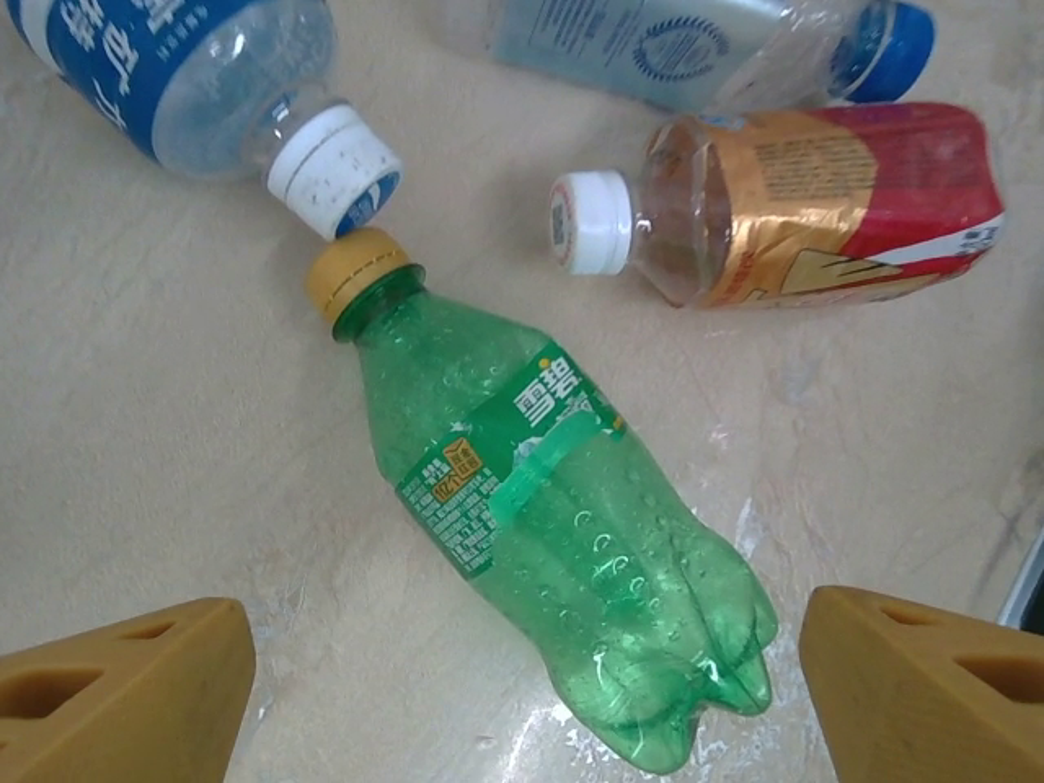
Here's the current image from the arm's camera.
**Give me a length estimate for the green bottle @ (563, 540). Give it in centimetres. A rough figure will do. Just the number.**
15

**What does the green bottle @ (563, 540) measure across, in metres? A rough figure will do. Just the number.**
0.06

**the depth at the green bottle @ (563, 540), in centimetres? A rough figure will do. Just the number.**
15

